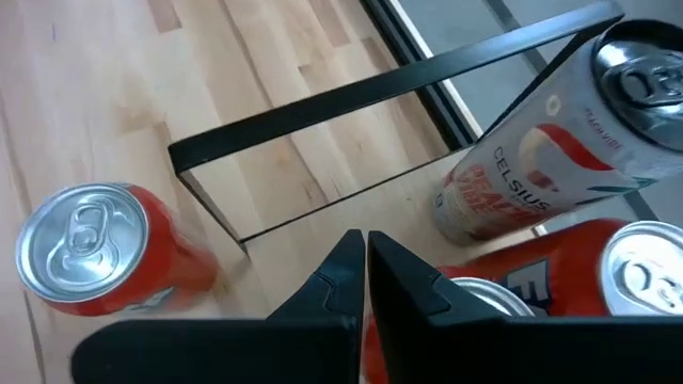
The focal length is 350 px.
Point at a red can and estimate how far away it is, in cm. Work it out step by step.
Position in the image: (110, 259)
Edge pixels: (111, 183), (120, 311)
Size in the image = sqrt((120 - 111)^2 + (311 - 183)^2) = 128 px
Physical size: about 5.9 cm
Depth = focal length * physical size / size in the image = 350 * 5.9 / 128 = 16.1 cm
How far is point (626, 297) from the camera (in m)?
0.124
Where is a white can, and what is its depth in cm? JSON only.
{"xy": [584, 144], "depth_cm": 12.0}
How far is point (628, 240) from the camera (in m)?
0.132
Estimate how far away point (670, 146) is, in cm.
10.6
